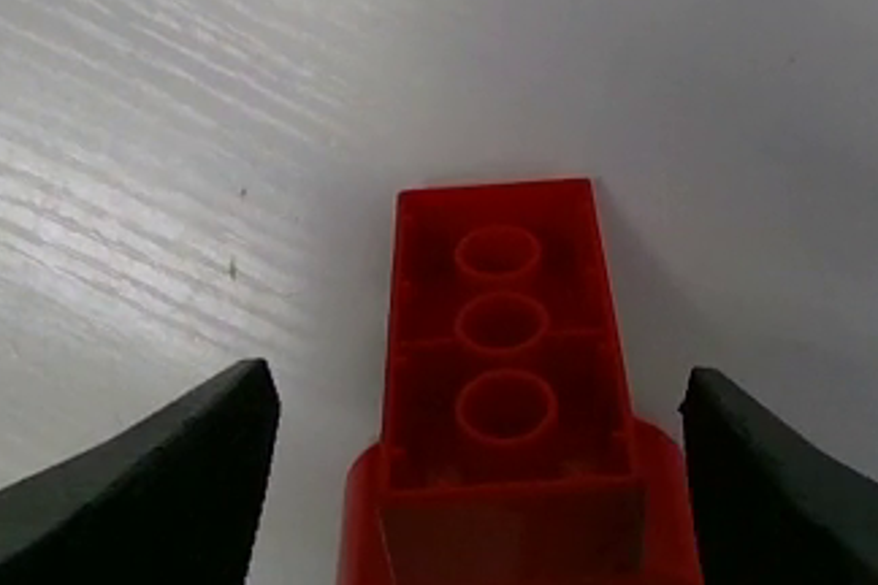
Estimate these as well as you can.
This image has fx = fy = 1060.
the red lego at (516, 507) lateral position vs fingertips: right: 0.6 centimetres
